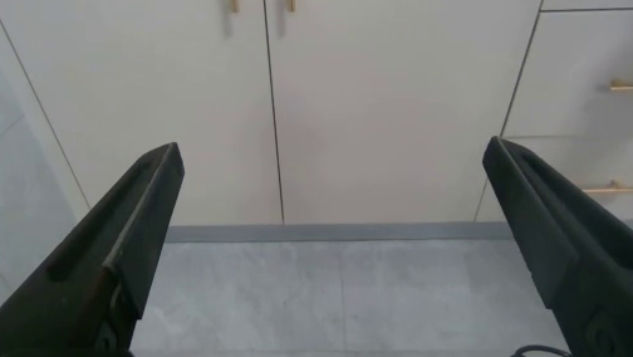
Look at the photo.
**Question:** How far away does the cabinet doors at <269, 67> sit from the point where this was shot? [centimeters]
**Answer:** 67.1 cm

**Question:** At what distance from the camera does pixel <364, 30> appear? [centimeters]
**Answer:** 63.8 cm

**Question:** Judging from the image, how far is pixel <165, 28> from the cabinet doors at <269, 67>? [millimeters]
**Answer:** 171 mm

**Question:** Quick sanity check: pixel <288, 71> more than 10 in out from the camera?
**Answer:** yes

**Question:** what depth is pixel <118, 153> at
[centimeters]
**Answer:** 76.5 cm

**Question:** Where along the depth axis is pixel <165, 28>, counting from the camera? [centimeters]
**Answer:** 61.8 cm

